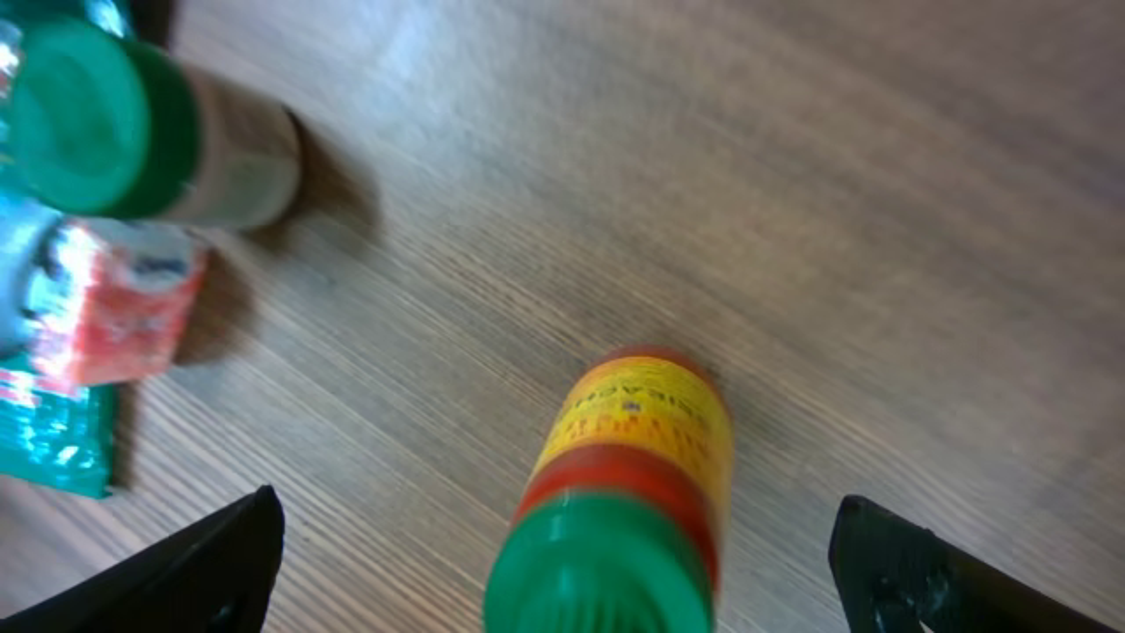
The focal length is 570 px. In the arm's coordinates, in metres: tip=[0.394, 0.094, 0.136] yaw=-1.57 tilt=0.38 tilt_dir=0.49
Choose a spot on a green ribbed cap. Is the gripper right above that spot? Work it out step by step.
Green ribbed cap: at (108, 143)
Where the gripper would land: (625, 364)
Error right in the picture ≈ -0.173 m
Error up in the picture ≈ 0.084 m
Picture right, in the arm's axes = (cos(yaw), sin(yaw)) = (cos(-1.57), sin(-1.57)) = (0.001, -1.000)
Picture up, in the arm's axes = (-sin(yaw), cos(yaw)) = (1.000, 0.001)
Move = error right × picture right + error up × picture up = -0.173 × (0.001, -1.000) + 0.084 × (1.000, 0.001) = (0.084, 0.173) m
Goal = tip + move = (0.394, 0.094) + (0.084, 0.173) = (0.478, 0.267) m
Distance to move = √(0.084² + 0.173²) = 0.192 m
Lined up (within 0.02 m)? 0.192 ≥ 0.02, so no
